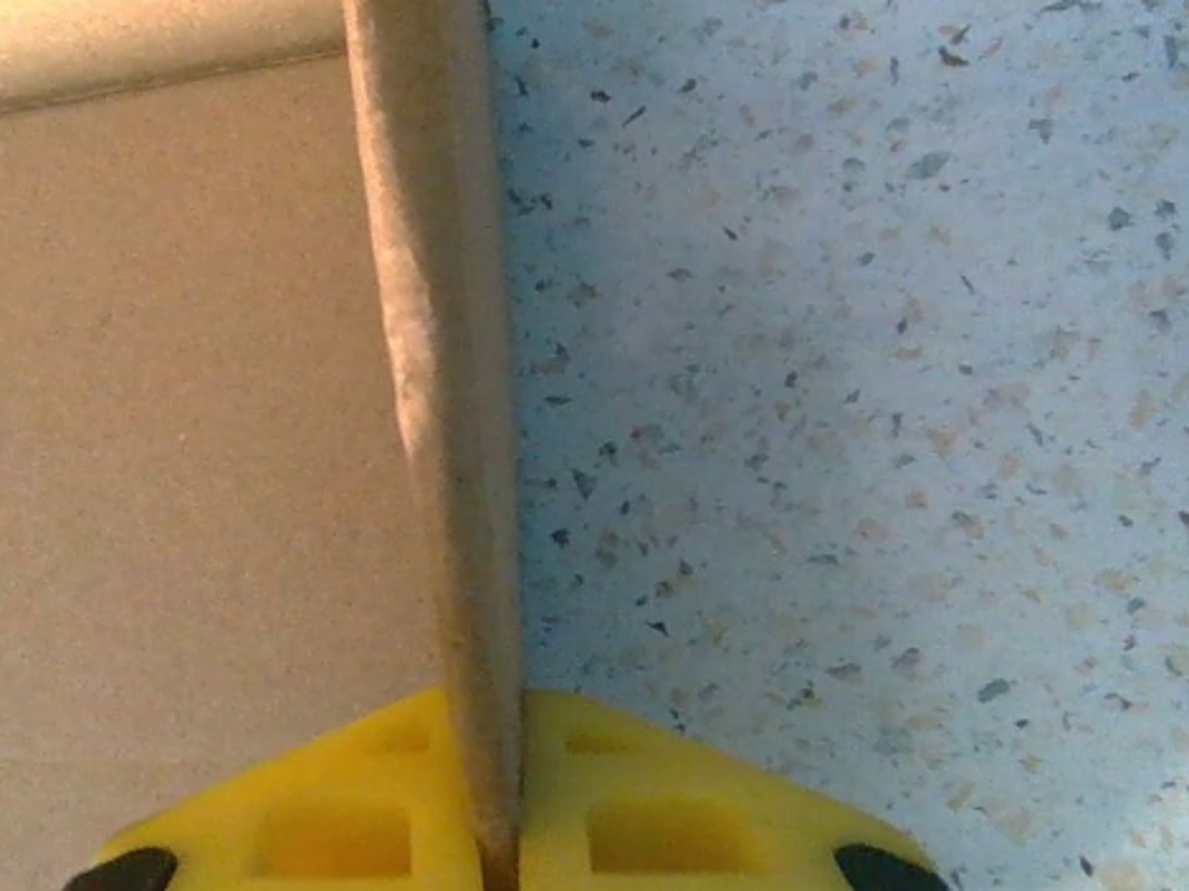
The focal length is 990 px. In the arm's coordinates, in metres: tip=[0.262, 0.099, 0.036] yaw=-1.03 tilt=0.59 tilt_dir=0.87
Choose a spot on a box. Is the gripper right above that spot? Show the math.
Box: pixel (92, 391)
Spot straight below the gripper: (547, 684)
Offset right in the picture: about -0.057 m
Offset up in the picture: about 0.037 m
Picture right, in the arm's axes = (cos(yaw), sin(yaw)) = (cos(-1.03), sin(-1.03)) = (0.515, -0.857)
Picture up, in the arm's axes = (-sin(yaw), cos(yaw)) = (0.857, 0.515)
Move = offset right * picture right + offset up * picture up = -0.057 * (0.515, -0.857) + 0.037 * (0.857, 0.515) = (0.002, 0.068) m
Goal = tip + move = (0.262, 0.099) + (0.002, 0.068) = (0.264, 0.167) m
Distance to move = sqrt(0.002^2 + 0.068^2) = 0.068 m
Lined up (within 0.02 m)? 0.068 >= 0.02, so no
